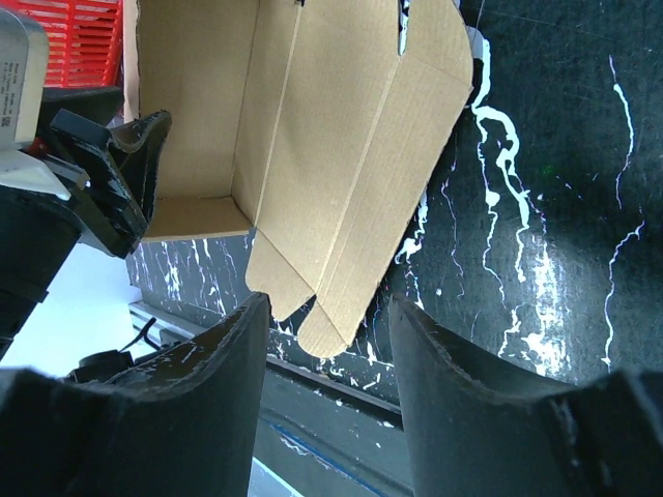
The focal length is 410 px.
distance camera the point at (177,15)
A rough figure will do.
0.26 metres
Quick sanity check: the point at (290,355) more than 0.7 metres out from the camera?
no
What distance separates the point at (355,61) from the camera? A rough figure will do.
0.23 metres
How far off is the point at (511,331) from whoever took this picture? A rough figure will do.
0.19 metres
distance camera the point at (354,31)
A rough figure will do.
0.23 metres
